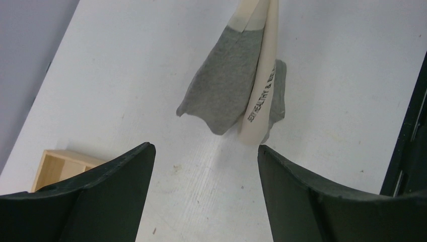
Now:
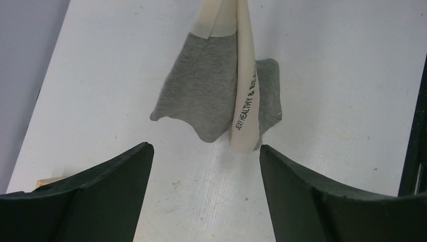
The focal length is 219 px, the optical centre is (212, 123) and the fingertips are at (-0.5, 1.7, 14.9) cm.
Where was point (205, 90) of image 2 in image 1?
[227, 83]
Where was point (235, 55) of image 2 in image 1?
[259, 49]
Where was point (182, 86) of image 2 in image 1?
[208, 79]
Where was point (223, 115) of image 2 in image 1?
[238, 107]
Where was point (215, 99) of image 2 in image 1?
[234, 92]
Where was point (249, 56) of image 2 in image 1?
[272, 50]
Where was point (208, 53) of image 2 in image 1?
[239, 46]
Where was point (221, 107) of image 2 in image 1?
[237, 100]
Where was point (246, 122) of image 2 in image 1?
[259, 114]
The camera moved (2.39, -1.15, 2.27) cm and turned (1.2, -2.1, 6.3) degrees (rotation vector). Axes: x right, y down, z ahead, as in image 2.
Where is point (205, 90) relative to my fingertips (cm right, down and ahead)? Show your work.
In image 1: (227, 83)
Lens distortion: small
With the camera's turn undone = (227, 83) rotated by (-1.2, 2.1, -6.3) degrees = (231, 86)
Disparity in x = 231 - 205 = 26 px
Pixels from centre = 231 - 212 = 19 px
Depth = (focal length * move right - pixels from centre * move ahead) / disparity = (219 * 2.39 - 19 * 2.27) / 26 = (523.41 - 43.13) / 26 = 480.28 / 26 = 18.5 cm
Right of the camera = (x - centre x) * depth / focal length = (205 - 212) * 18.5 / 219 = -0.6 cm
Down from the camera = (y - centre y) * depth / focal length = (90 - 123) * 18.5 / 219 = -2.8 cm
From the fingertips = (right, down, depth) - fingertips = (-0.6, -2.8, 18.5) - (-0.5, 1.7, 14.9) = (-0.1, -4.5, 3.6) cm
Is that point where the fingertips would close? no
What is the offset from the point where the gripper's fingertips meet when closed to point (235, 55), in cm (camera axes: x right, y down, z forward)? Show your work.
In image 1: (259, 49)
Lens distortion: small
With the camera's turn undone = (259, 49) rotated by (-1.2, 2.1, -6.3) degrees = (259, 48)
Disparity in x = 259 - 235 = 24 px
Pixels from centre = 259 - 212 = 47 px
Depth = (focal length * move right - pixels from centre * move ahead) / disparity = (219 * 2.39 - 47 * 2.27) / 24 = (523.41 - 106.69) / 24 = 416.72 / 24 = 17.4 cm
Right of the camera = (x - centre x) * depth / focal length = (235 - 212) * 17.4 / 219 = 1.8 cm
Down from the camera = (y - centre y) * depth / focal length = (55 - 123) * 17.4 / 219 = -5.4 cm
From the fingertips = (right, down, depth) - fingertips = (1.8, -5.4, 17.4) - (-0.5, 1.7, 14.9) = (2.3, -7.1, 2.5) cm
Is that point where the fingertips would close? no
